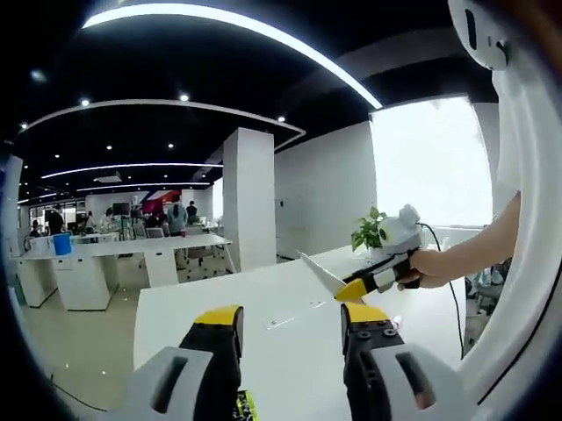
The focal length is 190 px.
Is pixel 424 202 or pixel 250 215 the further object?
pixel 250 215

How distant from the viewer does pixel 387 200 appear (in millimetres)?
2350

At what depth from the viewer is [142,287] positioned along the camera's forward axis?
2.176 meters

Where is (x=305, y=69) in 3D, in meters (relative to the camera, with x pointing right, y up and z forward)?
(0.188, 1.825, 1.659)

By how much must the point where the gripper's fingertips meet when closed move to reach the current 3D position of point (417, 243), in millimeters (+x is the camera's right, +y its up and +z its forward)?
(227, 14, 144)

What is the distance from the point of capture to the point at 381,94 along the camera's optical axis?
1939mm

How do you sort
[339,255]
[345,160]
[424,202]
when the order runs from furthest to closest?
[345,160], [424,202], [339,255]

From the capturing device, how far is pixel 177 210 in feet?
12.131

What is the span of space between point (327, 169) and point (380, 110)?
4.573ft

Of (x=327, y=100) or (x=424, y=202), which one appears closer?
(x=424, y=202)

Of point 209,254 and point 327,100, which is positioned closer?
point 327,100

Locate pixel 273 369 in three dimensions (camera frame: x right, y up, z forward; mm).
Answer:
(-39, -359, 347)

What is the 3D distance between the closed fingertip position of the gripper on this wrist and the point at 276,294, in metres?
0.739

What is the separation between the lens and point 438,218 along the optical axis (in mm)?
1784

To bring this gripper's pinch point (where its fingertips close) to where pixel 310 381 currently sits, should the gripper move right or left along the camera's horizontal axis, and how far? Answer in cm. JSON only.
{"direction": "right", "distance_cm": 5.0}

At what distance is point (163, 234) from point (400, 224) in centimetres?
380.7

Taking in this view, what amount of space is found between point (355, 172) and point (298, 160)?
134.7 centimetres

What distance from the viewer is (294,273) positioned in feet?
3.586

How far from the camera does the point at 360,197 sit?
2.652 metres

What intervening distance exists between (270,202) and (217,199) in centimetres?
291.2

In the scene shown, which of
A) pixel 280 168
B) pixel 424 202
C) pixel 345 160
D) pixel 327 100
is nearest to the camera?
pixel 424 202

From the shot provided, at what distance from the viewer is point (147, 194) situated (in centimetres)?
489.6

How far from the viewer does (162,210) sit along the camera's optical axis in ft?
12.782

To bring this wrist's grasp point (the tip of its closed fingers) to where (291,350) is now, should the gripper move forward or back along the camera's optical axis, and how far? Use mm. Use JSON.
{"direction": "forward", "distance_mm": 299}

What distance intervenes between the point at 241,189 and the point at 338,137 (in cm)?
183.8

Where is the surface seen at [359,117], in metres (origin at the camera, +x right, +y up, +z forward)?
(1.130, 1.683, 2.502)

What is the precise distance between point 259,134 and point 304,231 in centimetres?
198.6
